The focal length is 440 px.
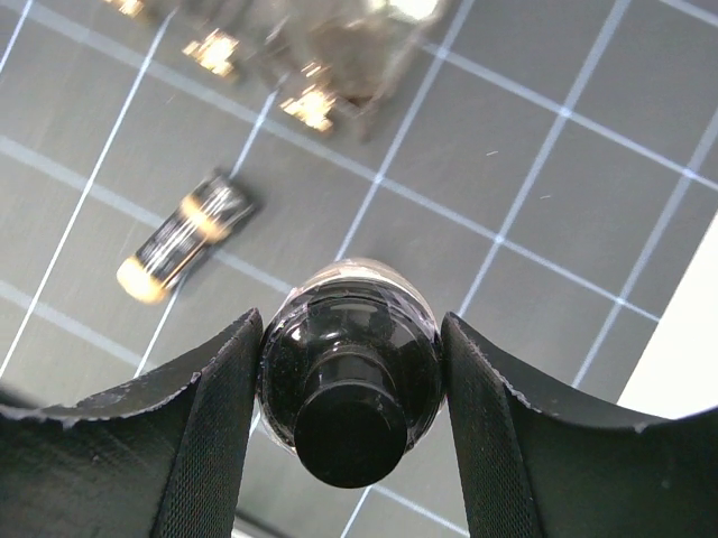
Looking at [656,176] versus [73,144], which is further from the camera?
[73,144]

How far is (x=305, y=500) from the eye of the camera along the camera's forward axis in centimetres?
35.1

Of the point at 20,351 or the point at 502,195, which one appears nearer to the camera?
the point at 502,195

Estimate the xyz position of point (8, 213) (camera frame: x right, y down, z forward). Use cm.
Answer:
(-29.0, -4.5, 35.7)

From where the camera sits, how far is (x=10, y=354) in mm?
360

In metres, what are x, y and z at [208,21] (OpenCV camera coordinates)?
(-0.120, -0.195, 0.343)

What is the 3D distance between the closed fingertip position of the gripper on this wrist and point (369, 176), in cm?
21.2

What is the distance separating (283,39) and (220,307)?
0.207m

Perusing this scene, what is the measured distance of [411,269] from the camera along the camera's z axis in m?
0.341

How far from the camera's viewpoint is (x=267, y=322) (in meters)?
0.348

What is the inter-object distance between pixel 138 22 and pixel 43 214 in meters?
0.173

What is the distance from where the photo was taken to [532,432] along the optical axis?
7.3 centimetres

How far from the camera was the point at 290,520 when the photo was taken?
1.154ft

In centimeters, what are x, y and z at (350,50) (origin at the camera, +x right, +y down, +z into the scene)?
(-0.7, -14.6, 29.4)

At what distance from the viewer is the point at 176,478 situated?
78mm

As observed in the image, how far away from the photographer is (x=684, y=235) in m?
0.330

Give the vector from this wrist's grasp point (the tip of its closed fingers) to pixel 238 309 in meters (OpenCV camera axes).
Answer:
(-0.094, 0.015, 0.200)

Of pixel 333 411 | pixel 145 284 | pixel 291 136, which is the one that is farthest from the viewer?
pixel 291 136

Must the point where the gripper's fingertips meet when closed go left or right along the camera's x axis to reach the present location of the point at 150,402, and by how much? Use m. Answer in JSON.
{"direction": "left", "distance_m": 0.032}

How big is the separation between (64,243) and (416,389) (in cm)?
35.0

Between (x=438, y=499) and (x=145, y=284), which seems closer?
(x=145, y=284)

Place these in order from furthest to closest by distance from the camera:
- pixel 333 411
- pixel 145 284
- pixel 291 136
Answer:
pixel 291 136 > pixel 145 284 > pixel 333 411

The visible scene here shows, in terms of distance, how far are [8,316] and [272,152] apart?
0.258 metres

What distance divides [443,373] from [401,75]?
0.272 metres

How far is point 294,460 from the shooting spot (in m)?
0.350

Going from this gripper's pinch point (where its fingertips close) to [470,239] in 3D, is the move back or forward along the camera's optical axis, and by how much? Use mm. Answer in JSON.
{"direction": "forward", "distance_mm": 189}

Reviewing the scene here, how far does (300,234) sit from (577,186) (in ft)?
0.708
